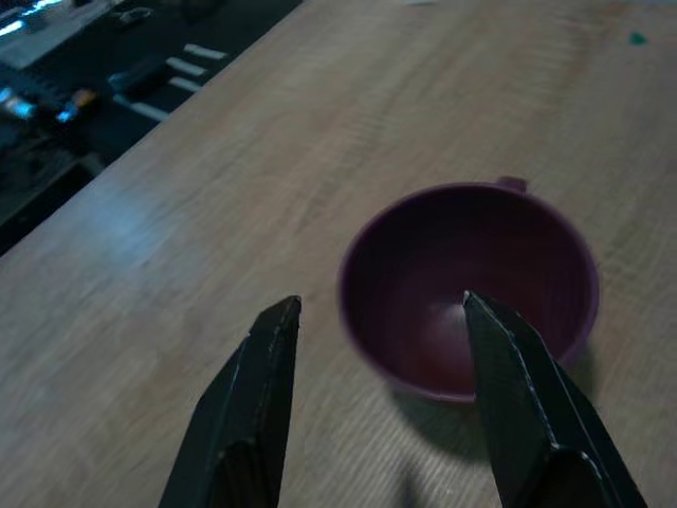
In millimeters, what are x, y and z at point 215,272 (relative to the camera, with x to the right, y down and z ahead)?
(-86, 13, 294)

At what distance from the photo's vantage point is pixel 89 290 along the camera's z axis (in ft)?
1.04

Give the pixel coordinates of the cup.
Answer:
[472, 287]

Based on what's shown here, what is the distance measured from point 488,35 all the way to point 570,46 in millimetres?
70

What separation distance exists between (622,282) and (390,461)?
0.14m

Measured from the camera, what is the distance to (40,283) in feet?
1.10

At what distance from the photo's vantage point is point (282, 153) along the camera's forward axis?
1.151 feet

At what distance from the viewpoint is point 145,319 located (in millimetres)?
286

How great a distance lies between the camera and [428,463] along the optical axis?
19.4 cm

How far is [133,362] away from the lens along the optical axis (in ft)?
0.88

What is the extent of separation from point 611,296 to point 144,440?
0.842 feet

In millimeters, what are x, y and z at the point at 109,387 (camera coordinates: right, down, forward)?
(-141, 81, 263)

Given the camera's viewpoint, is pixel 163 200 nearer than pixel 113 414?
No

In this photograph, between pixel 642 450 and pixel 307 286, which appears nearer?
pixel 642 450

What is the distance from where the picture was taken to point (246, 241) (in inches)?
11.92

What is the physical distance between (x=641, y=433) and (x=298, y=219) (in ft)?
0.73

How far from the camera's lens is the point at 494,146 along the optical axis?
293mm

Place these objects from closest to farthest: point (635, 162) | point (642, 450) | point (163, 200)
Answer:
point (642, 450) < point (635, 162) < point (163, 200)
